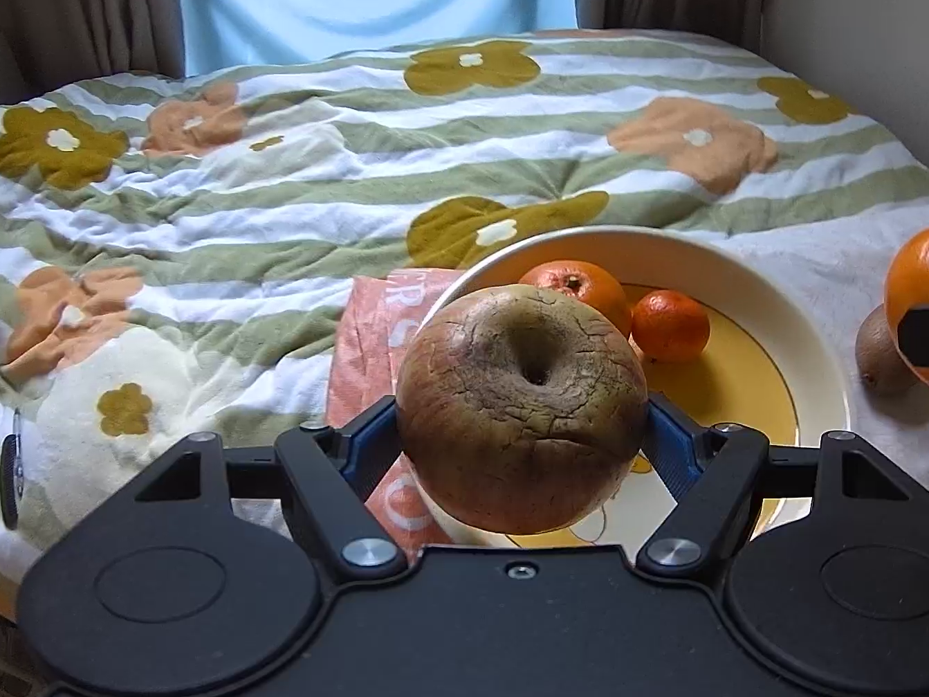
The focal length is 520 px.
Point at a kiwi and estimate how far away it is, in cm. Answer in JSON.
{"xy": [884, 372], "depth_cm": 21.9}
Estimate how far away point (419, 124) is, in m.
0.80
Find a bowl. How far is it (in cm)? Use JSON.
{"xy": [765, 372], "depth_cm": 23.5}
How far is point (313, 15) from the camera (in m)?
1.19
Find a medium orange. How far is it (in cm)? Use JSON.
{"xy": [669, 322], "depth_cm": 22.8}
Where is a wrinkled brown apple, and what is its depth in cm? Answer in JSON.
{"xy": [523, 397], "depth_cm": 11.4}
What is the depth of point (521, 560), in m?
0.06
